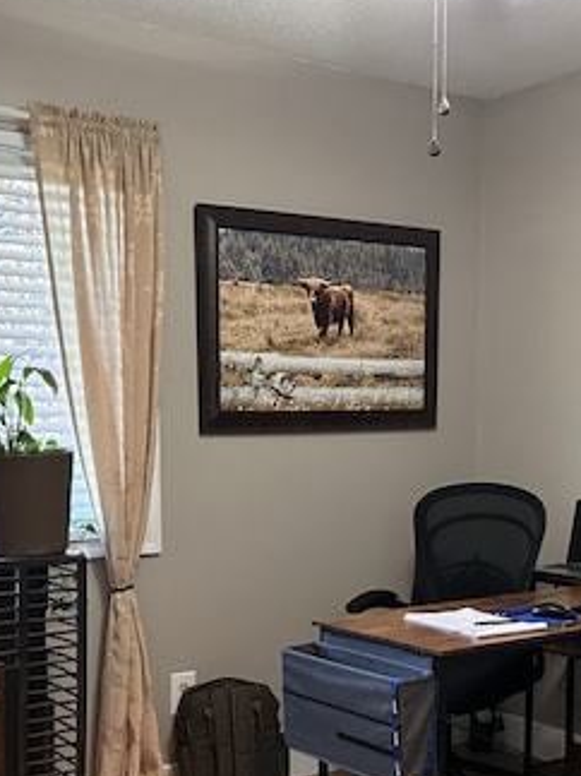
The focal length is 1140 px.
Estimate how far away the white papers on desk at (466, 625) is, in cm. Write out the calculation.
Opposite edges: (403, 617), (547, 628)
Actual size ≈ 37.7 cm
Apparent size = √((547 - 403)² + (628 - 617)²) = 144 px
Distance from the camera = focal length · actual size / apparent size = 1140 · 37.7 / 144 = 298.5 cm
